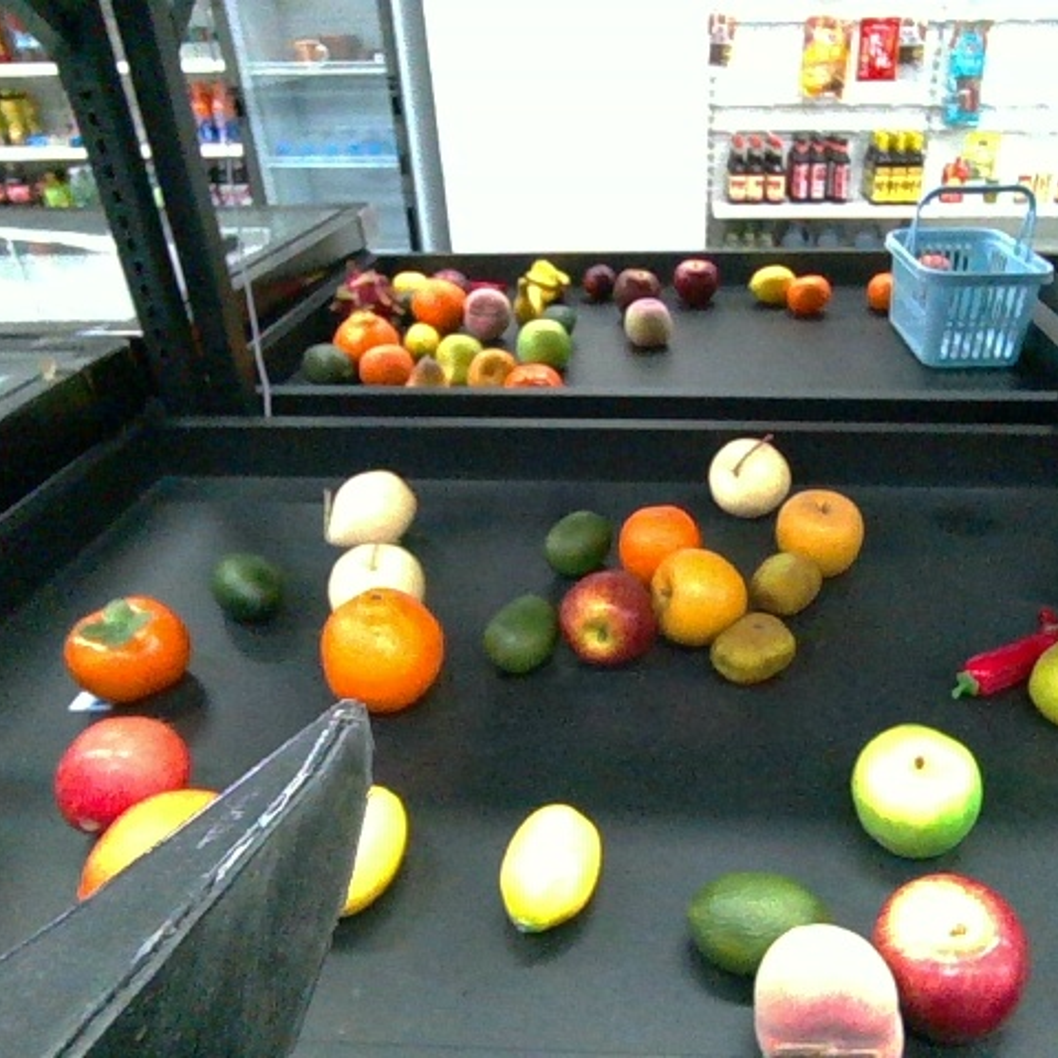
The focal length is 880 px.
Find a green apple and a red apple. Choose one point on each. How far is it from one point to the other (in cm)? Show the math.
Green apple: pixel (918, 785), depth ≈ 56.2 cm
Red apple: pixel (951, 951), depth ≈ 45.7 cm
Difference across the image ≈ 6.0 cm
Depth difference = 56.2 - 45.7 = 10.5 cm
Straight-line distance = √(difference across the image² + depth difference²) = √(6.0² + 10.5²) = 12.1 cm
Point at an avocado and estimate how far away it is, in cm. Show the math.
Location: (752, 918)
Edges: (698, 953), (794, 882)
Span in pixels = √((794 - 698)² + (953 - 882)²) = 119 px
Real span ≈ 6.9 cm
Distance from the camera = focal length × real span / span in pixels = 880 × 6.9 / 119 = 51.0 cm
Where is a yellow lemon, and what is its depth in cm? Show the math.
Location: (554, 867)
Edges: (535, 933), (567, 805)
Span in pixels = √((567 - 535)² + (933 - 805)²) = 132 px
Real span ≈ 7.8 cm
Distance from the camera = focal length × real span / span in pixels = 880 × 7.8 / 132 = 52.0 cm
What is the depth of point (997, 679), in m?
0.71
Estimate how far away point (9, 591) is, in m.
0.81
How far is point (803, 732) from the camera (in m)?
0.69
